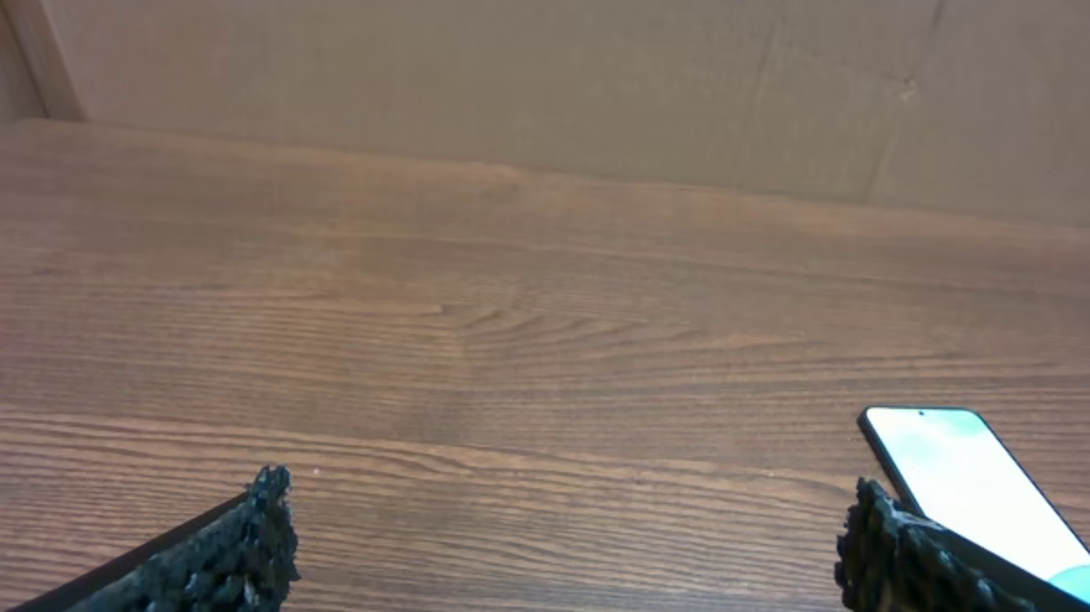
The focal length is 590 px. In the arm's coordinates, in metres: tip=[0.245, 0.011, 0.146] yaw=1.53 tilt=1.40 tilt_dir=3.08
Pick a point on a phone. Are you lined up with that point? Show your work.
Phone: pixel (963, 483)
Where the gripper would land if it went straight down: below the image
Offset right in the image ~ 0.226 m
Offset up in the image ~ 0.139 m
Image right, in the arm's axes = (cos(yaw), sin(yaw)) = (cos(1.53), sin(1.53)) = (0.041, 0.999)
Image up, in the arm's axes = (-sin(yaw), cos(yaw)) = (-0.999, 0.041)
Move = offset right * image right + offset up * image up = 0.226 * (0.041, 0.999) + 0.139 * (-0.999, 0.041) = (-0.130, 0.231) m
Target = tip + move = (0.245, 0.011) + (-0.130, 0.231) = (0.115, 0.242) m
Distance to move = sqrt((-0.130)**2 + 0.231**2) = 0.265 m
Lined up (within 0.02 m)? 0.265 >= 0.02, so no
